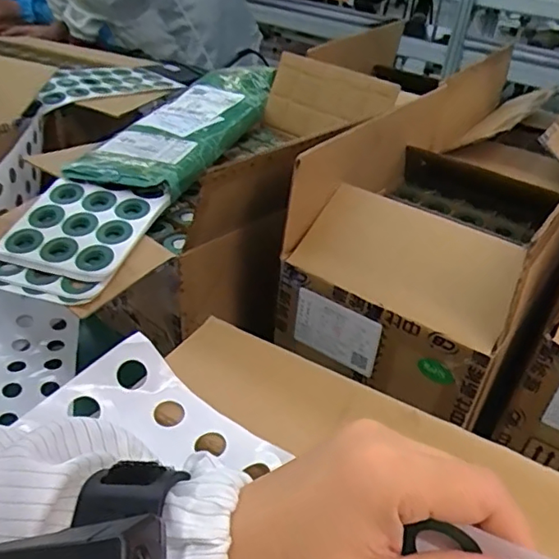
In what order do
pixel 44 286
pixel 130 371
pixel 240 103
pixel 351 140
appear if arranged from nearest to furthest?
1. pixel 130 371
2. pixel 44 286
3. pixel 351 140
4. pixel 240 103

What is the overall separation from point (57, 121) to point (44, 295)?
14.74 inches

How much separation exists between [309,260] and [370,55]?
510mm

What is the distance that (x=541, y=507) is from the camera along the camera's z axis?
0.308 metres

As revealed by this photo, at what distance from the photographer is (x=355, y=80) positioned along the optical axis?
2.103ft

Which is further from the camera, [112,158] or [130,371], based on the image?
[112,158]

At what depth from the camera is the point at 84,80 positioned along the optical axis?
2.512 ft

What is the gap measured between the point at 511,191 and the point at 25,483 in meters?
0.544

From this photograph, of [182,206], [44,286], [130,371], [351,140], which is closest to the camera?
[130,371]

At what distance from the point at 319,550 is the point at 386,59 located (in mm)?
840

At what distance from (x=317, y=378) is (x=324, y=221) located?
167 millimetres

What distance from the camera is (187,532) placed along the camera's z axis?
0.202 meters

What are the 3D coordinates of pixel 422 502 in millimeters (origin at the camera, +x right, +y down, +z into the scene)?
(48, 75, 188)

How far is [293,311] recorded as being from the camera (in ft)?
1.672

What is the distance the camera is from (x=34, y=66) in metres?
0.751

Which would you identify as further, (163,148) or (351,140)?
(163,148)

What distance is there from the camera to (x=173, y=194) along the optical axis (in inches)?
21.23

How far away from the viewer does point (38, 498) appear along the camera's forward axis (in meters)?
0.203

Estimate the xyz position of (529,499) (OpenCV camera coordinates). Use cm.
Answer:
(14.0, 12.3, 31.2)

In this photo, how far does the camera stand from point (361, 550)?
191mm

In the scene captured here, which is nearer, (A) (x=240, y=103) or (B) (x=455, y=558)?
(B) (x=455, y=558)

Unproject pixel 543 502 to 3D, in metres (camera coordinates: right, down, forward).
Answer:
(0.146, 0.124, 0.309)

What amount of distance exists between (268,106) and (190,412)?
1.713 feet
